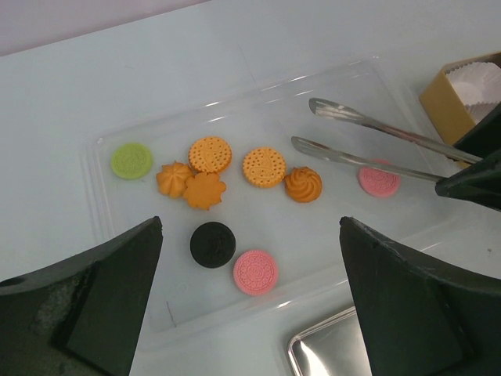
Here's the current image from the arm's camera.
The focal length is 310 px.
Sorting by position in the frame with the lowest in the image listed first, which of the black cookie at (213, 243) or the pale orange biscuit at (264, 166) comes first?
the black cookie

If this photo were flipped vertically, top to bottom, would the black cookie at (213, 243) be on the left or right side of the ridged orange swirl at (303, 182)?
left

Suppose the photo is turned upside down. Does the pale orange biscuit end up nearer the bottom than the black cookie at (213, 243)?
yes

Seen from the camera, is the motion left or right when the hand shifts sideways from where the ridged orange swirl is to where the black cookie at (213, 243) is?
left

